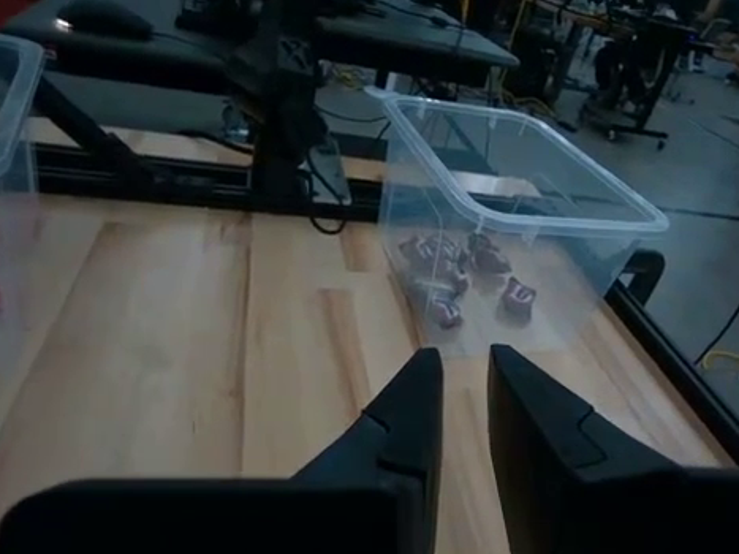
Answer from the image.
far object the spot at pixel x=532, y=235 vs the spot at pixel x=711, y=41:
The spot at pixel x=711, y=41.
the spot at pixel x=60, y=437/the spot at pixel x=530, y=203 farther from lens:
The spot at pixel x=530, y=203.
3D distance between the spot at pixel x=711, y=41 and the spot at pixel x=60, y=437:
5.836 metres.
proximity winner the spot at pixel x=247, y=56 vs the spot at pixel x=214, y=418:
The spot at pixel x=214, y=418.
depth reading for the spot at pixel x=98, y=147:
0.508 metres.
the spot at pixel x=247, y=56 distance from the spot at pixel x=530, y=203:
0.331 metres.
